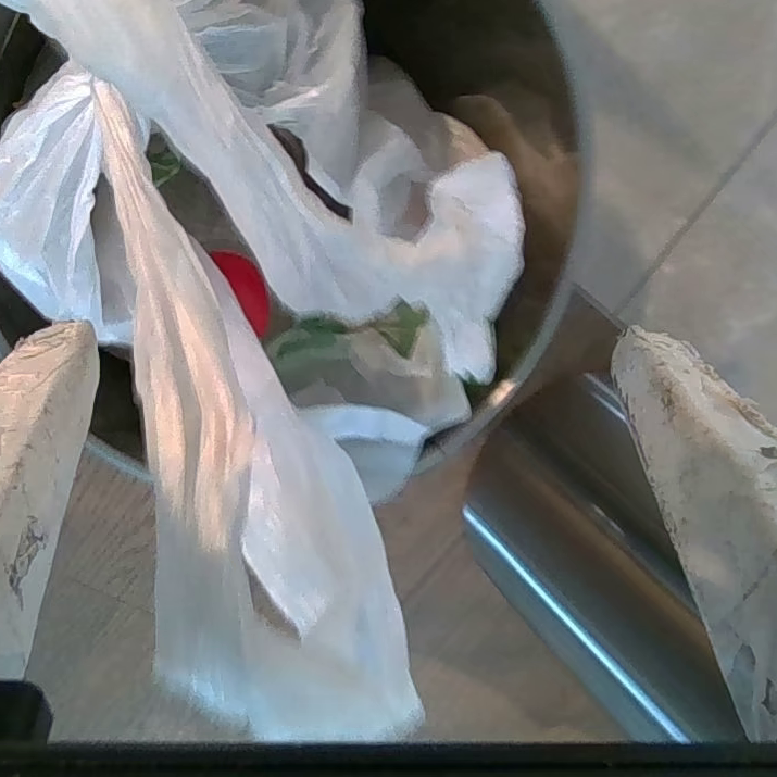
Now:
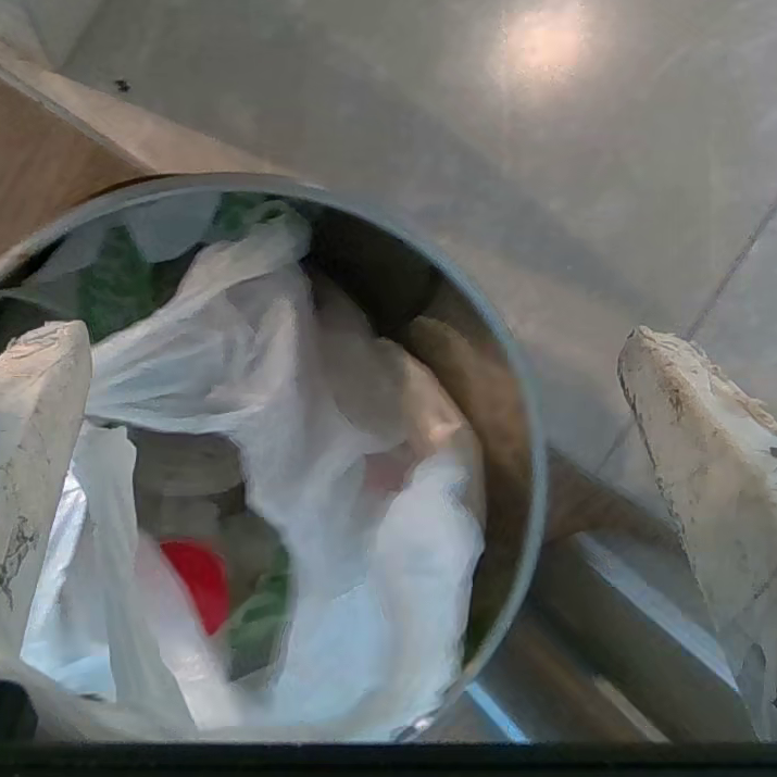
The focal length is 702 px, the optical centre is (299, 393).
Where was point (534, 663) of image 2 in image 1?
[535, 486]
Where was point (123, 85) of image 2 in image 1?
out of view
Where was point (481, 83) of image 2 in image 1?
out of view
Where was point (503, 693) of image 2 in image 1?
[502, 515]
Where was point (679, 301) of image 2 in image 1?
[721, 141]
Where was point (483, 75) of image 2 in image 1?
out of view
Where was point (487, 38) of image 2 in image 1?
out of view
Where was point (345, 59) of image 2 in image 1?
out of view
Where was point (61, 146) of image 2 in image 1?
out of view
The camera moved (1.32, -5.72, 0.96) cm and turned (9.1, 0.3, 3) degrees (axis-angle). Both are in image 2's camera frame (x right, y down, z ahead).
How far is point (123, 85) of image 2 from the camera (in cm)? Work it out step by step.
In image 1: out of view, so can't triangulate
Depth ~ 46.4 cm
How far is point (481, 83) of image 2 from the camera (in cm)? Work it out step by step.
In image 1: out of view, so can't triangulate
Depth ~ 52.7 cm
